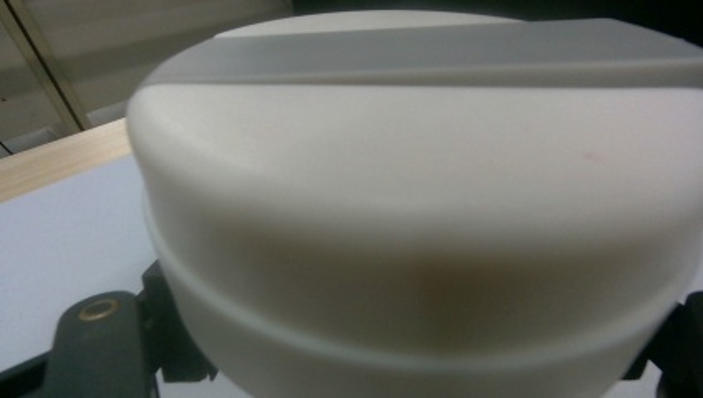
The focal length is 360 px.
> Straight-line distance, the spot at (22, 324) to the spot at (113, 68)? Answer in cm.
roughly 126 centimeters
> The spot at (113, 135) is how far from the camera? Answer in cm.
roughly 30 centimeters
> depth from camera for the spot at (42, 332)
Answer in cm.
roughly 15 centimeters
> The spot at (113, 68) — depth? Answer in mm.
roughly 1138 millimeters
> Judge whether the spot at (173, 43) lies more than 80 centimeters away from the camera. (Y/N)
Y
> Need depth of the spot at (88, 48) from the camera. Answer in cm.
roughly 107 centimeters
